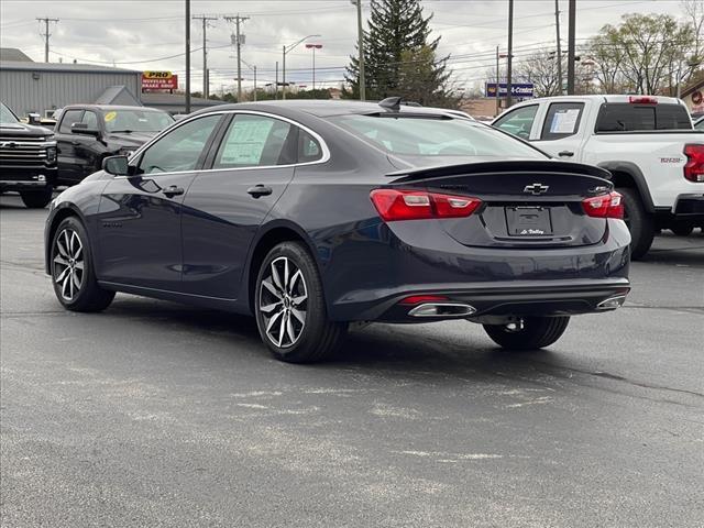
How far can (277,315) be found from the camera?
286 inches

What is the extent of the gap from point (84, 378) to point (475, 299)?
2.28 meters

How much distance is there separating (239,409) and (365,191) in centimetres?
146

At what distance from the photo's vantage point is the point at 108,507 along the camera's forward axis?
450cm

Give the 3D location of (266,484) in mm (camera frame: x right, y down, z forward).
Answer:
(-341, 882, 4793)

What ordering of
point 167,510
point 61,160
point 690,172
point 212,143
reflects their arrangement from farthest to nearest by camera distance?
point 61,160 > point 690,172 > point 212,143 > point 167,510

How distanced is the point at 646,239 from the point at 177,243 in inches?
287

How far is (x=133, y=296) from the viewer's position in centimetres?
1055

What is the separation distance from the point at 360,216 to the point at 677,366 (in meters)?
2.24

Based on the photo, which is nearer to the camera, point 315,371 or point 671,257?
point 315,371

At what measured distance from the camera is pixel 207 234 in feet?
25.8

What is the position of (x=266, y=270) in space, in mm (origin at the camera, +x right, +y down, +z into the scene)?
(-522, 37, 7328)

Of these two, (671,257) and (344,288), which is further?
(671,257)

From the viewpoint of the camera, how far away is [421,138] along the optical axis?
740 centimetres

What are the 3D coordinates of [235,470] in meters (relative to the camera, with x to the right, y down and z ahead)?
(-0.48, 0.86, 5.00)

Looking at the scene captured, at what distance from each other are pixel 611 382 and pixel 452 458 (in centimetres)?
199

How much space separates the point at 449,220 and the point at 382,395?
1027 millimetres

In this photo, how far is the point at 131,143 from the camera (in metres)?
23.8

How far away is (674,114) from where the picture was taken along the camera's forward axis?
1530 cm

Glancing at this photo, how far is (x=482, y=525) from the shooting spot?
14.1ft

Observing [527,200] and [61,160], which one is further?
[61,160]

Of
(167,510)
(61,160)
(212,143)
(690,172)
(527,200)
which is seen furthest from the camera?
(61,160)

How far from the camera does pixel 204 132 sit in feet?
27.3
